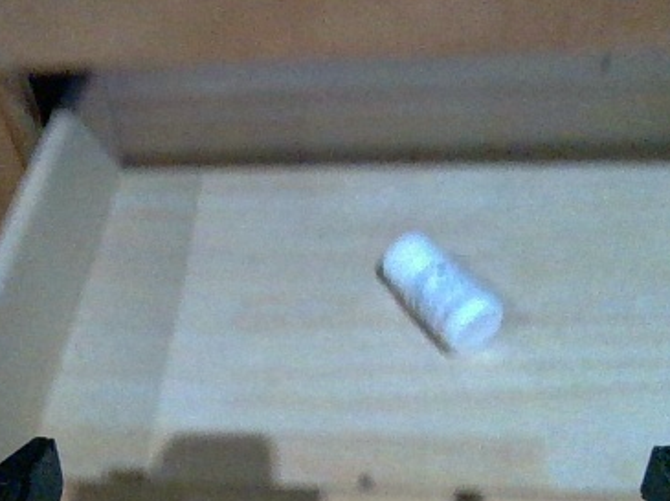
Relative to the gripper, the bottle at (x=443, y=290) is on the right.
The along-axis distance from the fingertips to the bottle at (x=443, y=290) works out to 218 millimeters.
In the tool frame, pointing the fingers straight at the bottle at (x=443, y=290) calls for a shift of 64 millimeters right and 88 millimeters down.
